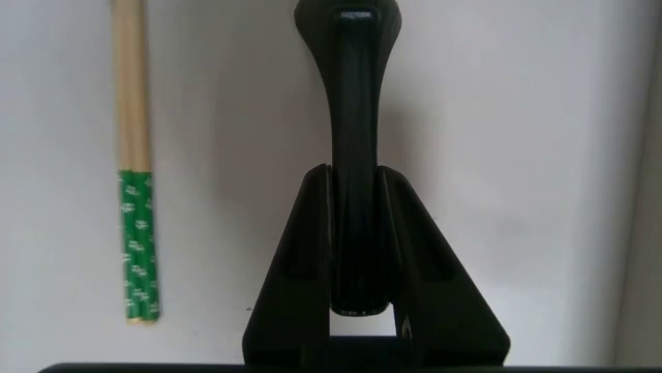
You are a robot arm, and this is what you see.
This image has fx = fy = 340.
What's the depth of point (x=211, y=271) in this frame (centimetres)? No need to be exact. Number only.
19

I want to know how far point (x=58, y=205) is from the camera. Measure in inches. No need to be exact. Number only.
7

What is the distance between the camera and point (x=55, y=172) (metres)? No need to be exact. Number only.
0.18

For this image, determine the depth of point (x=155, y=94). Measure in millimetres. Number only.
180

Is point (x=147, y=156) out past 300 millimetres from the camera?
no

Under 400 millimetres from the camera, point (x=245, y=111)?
yes

